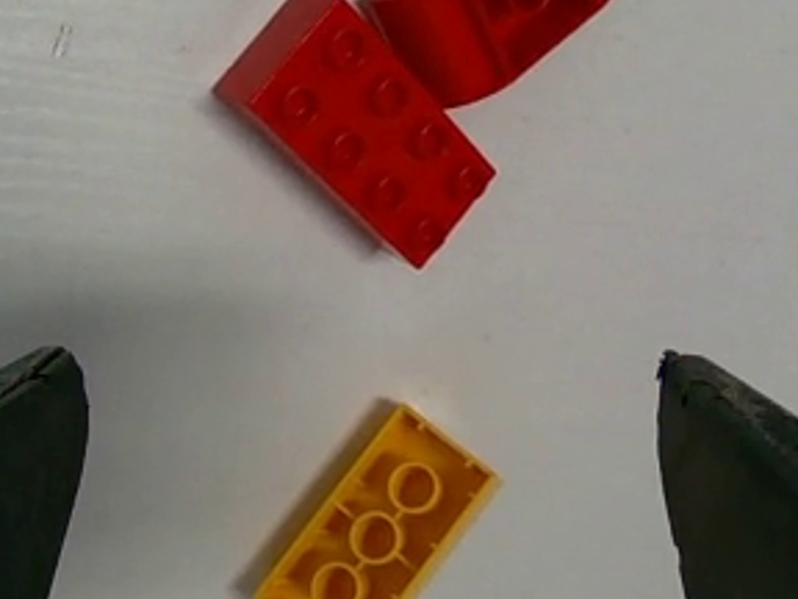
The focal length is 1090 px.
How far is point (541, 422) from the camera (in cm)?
33.2
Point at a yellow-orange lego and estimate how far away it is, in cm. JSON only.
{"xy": [411, 492], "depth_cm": 28.5}
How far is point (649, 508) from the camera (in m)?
0.374
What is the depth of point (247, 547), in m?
0.286
